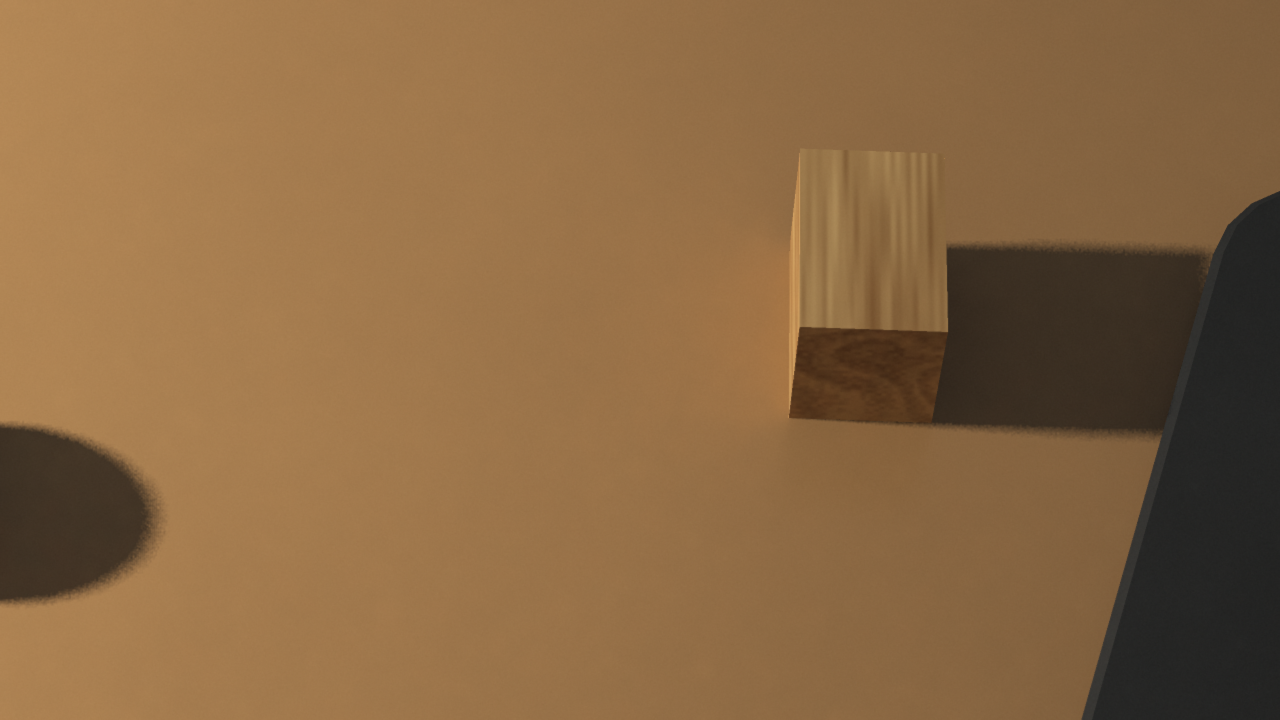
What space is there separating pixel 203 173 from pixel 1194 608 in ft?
0.76

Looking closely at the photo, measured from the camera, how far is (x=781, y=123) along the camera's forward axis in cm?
83.9

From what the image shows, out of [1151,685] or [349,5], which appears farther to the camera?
[349,5]

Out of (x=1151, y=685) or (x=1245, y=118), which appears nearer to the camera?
(x=1151, y=685)

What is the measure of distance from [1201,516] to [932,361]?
0.06 m

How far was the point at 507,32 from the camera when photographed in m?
0.85

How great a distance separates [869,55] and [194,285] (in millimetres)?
158

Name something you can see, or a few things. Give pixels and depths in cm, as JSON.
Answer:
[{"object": "block", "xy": [867, 285], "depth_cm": 77.4}]

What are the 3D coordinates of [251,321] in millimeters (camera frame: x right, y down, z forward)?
(-82, -8, 809)

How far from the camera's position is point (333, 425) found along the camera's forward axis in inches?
31.37

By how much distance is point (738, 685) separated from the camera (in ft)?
2.52

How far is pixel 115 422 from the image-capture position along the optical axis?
2.611 ft

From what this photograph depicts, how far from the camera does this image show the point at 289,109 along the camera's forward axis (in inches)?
32.96

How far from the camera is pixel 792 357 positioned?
2.602 ft

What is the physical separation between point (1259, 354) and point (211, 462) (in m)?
0.22

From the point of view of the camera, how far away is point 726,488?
79.1 cm

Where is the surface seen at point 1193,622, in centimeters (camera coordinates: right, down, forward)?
(11.1, 5.3, 76.7)
